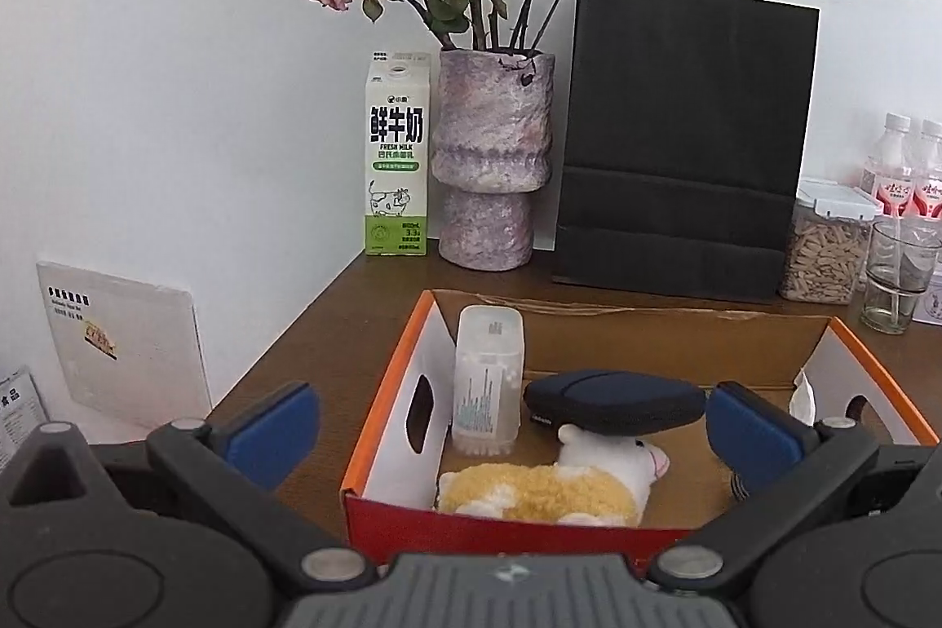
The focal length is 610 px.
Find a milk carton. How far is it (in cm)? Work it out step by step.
Location: (397, 157)
Opposite edges: (395, 256), (398, 53)
Apparent span = sqrt((398 - 395)^2 + (256 - 53)^2) = 203 px
Actual span ≈ 23.6 cm
Depth = focal length * actual span / apparent span = 610 * 23.6 / 203 = 70.9 cm
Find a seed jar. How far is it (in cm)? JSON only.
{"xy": [825, 242], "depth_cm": 62.5}
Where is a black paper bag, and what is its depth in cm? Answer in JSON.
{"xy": [687, 157], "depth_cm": 62.0}
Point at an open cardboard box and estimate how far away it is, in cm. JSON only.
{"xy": [389, 393], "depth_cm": 33.2}
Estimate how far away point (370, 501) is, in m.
0.244
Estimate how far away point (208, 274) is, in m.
0.882
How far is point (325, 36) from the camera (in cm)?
74.0
